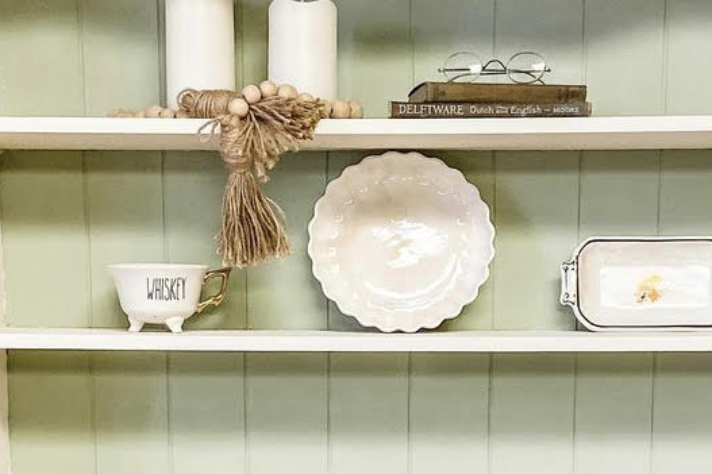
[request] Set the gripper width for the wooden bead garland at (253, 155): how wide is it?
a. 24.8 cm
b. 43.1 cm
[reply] a. 24.8 cm
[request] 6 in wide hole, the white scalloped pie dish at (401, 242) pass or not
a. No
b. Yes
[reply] a. No
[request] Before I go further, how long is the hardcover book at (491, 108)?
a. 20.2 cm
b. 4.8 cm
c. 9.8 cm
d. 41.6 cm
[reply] a. 20.2 cm
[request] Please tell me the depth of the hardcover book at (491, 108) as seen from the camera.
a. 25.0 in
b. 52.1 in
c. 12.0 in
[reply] b. 52.1 in
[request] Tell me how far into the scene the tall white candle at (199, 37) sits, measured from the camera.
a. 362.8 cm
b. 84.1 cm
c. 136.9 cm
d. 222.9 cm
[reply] c. 136.9 cm
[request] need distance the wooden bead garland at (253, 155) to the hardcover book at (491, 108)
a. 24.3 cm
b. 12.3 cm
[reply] a. 24.3 cm
